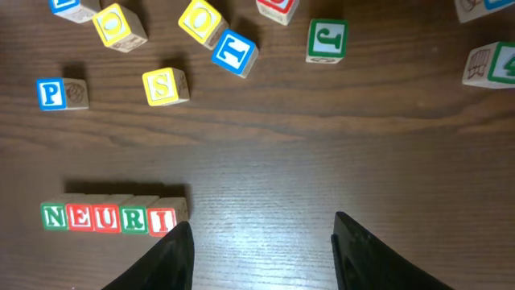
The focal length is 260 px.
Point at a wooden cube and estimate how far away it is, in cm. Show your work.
Location: (327, 33)
Edges: (308, 40), (346, 42)
Span in the image = sqrt((346 - 308)^2 + (42 - 40)^2) = 38 px
True span: about 3.0 cm
Distance from the camera = focal length * true span / span in the image = 260 * 3.0 / 38 = 20.5 cm
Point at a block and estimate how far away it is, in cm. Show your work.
Location: (117, 22)
Edges: (100, 38), (139, 19)
Span in the image = sqrt((139 - 100)^2 + (38 - 19)^2) = 43 px
True span: about 4.0 cm
Distance from the camera = focal length * true span / span in the image = 260 * 4.0 / 43 = 24.2 cm
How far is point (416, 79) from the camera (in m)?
0.23
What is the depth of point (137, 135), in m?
0.28
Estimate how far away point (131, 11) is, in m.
0.25
